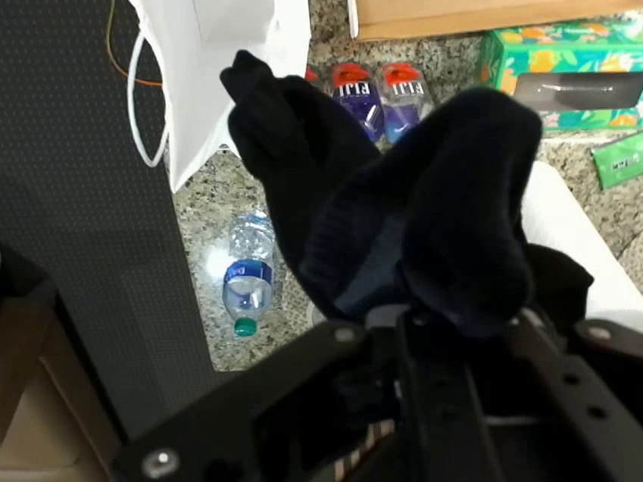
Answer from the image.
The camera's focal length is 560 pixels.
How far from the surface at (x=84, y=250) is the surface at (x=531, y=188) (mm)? around 1667 mm
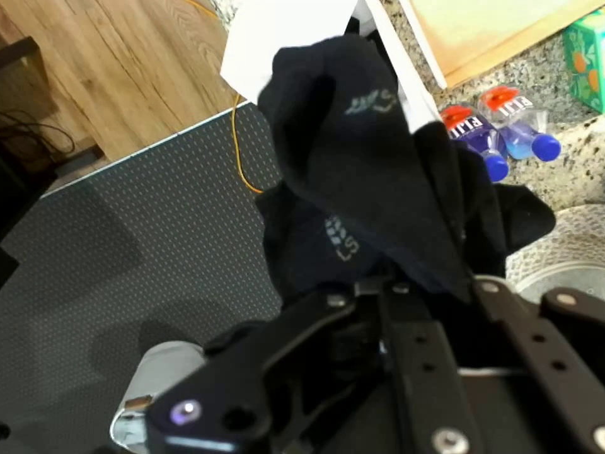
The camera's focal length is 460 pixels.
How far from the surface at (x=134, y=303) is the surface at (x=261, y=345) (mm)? around 1928 mm
